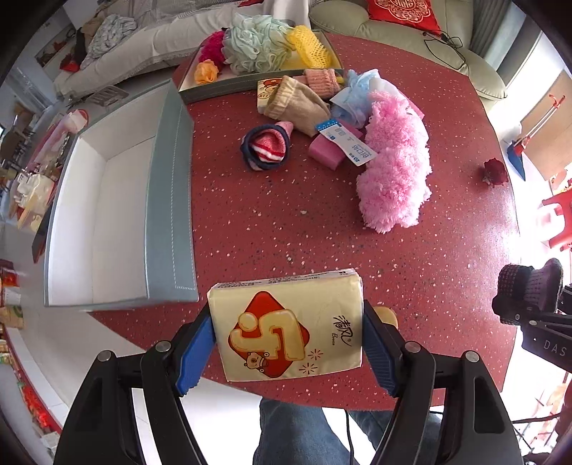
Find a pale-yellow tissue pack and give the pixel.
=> (286, 327)
